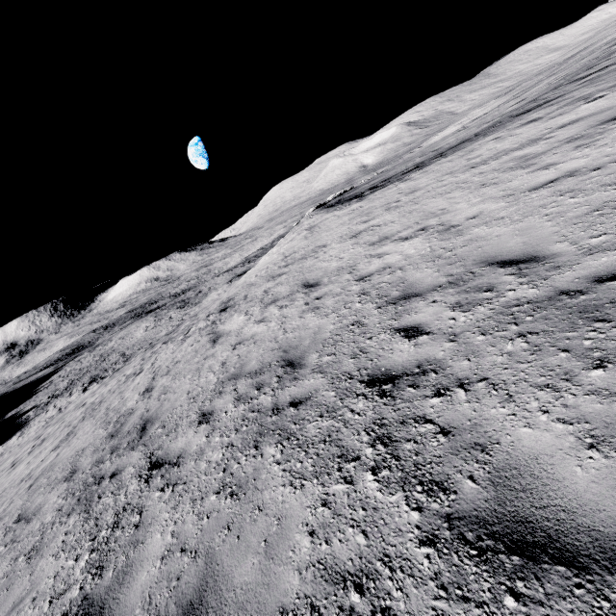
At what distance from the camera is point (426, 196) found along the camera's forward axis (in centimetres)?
1030

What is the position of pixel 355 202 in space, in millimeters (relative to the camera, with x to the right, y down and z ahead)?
(2506, -5545, 16203)

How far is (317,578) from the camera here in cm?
234

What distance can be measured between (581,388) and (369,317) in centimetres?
353

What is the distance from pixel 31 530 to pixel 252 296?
372 inches

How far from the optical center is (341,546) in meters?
2.46

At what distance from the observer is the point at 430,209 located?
910 centimetres

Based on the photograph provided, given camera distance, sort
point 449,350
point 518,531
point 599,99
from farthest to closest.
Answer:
point 599,99 → point 449,350 → point 518,531

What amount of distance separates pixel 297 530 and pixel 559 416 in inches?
93.9

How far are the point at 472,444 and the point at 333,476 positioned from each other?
135 cm

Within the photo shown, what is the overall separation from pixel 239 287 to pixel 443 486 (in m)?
17.9

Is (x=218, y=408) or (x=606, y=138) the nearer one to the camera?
(x=218, y=408)

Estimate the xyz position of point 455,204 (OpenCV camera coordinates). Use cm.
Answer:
(399, -279, 831)

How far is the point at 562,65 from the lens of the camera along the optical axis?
21625 mm

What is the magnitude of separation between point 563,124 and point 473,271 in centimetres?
715

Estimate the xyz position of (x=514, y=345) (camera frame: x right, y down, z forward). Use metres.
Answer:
(2.20, 0.40, 3.29)

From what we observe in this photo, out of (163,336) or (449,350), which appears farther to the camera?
(163,336)

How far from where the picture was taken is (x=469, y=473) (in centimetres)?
242

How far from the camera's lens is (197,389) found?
753 cm

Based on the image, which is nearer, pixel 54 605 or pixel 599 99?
pixel 54 605

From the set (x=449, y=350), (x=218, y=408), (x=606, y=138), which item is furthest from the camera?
(x=606, y=138)

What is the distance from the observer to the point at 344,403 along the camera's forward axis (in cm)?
402

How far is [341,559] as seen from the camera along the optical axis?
2.37m
